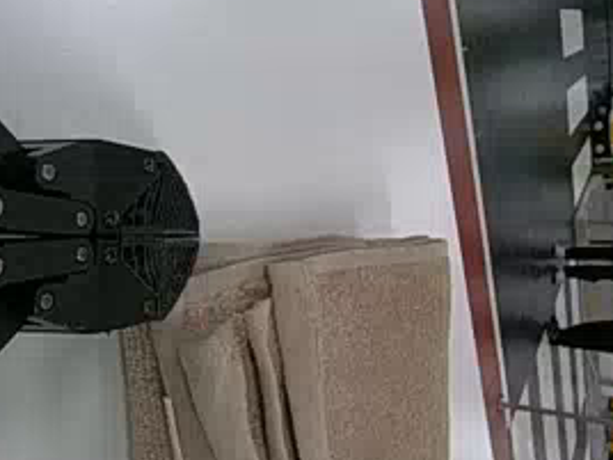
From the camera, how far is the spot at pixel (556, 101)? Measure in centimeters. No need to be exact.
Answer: I'd estimate 530 cm.
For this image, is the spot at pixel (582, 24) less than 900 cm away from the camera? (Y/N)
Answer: Y
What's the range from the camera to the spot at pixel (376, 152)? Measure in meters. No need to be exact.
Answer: Its depth is about 0.37 m.
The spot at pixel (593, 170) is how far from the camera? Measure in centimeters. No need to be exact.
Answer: About 743 cm.
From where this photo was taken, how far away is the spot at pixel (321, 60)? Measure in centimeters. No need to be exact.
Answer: Close to 32 cm.
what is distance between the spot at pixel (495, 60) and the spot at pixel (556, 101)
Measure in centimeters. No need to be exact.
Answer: Around 246 cm, point to point.
